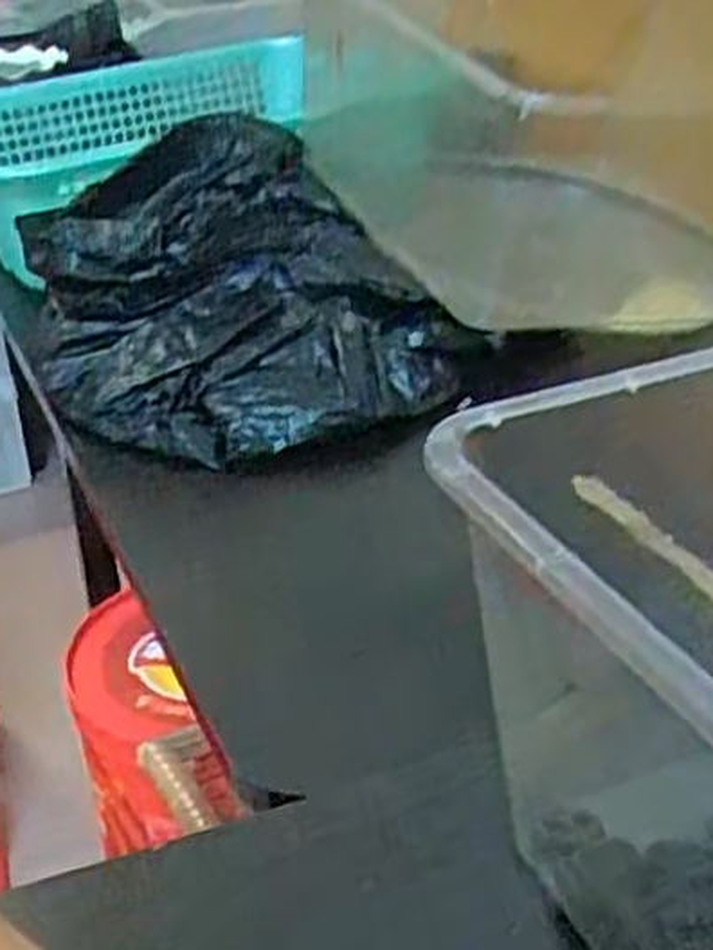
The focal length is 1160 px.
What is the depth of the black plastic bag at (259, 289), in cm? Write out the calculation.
Endpoints: (42, 343), (494, 343)
Actual size ≈ 26.6 cm
Size in pixels = 494 − 42 = 452 px
Distance = focal length × actual size / size in pixels = 1160 × 26.6 / 452 = 68.3 cm
